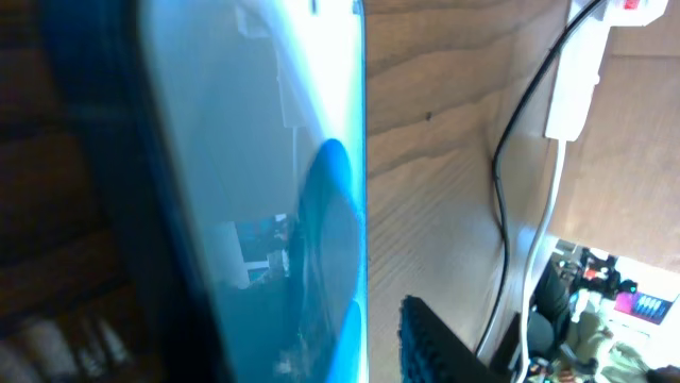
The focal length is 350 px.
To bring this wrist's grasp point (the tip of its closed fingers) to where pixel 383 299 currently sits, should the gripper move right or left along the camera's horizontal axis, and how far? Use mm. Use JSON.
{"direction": "right", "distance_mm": 19}

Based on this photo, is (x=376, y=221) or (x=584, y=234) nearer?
(x=376, y=221)

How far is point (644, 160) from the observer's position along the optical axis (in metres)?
0.624

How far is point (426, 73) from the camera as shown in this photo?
13.1 cm

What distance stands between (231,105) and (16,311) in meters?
0.049

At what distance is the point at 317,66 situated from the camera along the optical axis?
87 mm

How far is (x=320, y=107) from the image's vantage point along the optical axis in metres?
0.092

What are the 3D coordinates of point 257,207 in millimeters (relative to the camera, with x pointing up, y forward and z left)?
(-4, 84, 21)

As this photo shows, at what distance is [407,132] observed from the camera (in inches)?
5.17

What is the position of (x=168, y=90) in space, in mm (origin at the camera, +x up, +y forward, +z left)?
(18, 61, 31)

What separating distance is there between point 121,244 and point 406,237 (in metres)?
0.117

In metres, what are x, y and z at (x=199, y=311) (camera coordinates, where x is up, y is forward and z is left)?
(-0.027, 0.077, 0.032)

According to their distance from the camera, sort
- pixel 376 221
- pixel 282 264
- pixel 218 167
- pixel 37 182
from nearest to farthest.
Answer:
pixel 37 182
pixel 218 167
pixel 282 264
pixel 376 221

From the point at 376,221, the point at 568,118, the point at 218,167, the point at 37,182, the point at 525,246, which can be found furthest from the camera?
the point at 525,246

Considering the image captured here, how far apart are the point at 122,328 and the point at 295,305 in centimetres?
4.6

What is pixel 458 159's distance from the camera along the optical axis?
7.09 inches

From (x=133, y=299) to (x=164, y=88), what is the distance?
40mm

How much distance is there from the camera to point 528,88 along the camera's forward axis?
24.5 cm

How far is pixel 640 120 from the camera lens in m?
0.605

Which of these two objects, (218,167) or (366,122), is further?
(366,122)

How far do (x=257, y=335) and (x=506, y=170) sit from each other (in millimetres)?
241

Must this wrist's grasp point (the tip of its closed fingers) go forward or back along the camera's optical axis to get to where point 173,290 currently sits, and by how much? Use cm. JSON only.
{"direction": "back", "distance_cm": 2.4}

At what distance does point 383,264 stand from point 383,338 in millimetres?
46

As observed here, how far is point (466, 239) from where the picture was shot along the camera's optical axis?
0.759 ft

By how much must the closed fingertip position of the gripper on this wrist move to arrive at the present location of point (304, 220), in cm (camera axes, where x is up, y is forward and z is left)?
(2.5, 0.3, 1.0)

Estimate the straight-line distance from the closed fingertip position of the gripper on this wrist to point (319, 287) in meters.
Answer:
0.016

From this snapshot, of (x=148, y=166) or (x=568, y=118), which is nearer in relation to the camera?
(x=148, y=166)
